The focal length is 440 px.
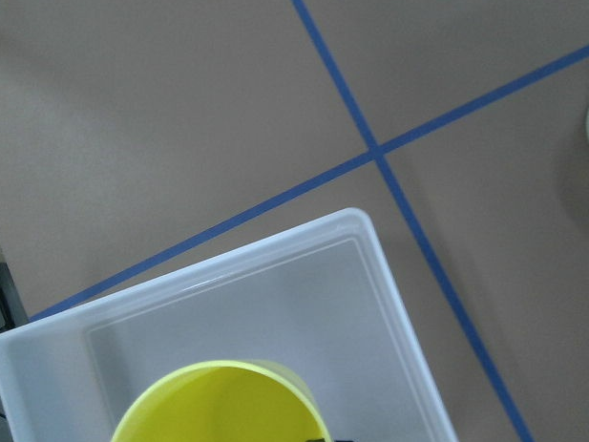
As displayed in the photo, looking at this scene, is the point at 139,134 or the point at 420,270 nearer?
the point at 420,270

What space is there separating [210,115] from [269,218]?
119 mm

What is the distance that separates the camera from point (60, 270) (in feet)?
1.498

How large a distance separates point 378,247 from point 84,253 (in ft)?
1.007

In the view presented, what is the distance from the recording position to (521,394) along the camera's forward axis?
0.373 meters

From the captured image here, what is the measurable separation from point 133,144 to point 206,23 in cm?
14.3

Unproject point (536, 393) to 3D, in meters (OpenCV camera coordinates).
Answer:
(0.205, 0.147, 0.372)

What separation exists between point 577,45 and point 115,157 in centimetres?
44.6

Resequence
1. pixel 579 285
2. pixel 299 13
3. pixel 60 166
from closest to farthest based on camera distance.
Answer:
1. pixel 579 285
2. pixel 299 13
3. pixel 60 166

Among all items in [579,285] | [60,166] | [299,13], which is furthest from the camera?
[60,166]

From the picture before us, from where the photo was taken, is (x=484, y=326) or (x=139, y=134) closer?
(x=484, y=326)

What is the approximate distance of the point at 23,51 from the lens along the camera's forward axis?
486mm

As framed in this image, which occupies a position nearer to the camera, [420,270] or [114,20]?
[420,270]

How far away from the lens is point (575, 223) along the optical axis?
1.239 ft

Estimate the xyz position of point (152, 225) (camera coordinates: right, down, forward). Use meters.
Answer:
(-0.141, 0.005, 0.443)

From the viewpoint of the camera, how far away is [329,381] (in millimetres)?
400

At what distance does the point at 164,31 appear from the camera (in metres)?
0.459

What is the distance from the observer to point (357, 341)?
0.400 meters

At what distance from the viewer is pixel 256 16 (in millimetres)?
444

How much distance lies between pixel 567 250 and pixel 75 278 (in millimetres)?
464

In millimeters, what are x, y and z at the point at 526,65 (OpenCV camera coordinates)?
(208, -139, 396)

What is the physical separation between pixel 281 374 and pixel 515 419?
0.290 meters

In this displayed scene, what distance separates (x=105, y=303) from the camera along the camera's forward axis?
339 mm
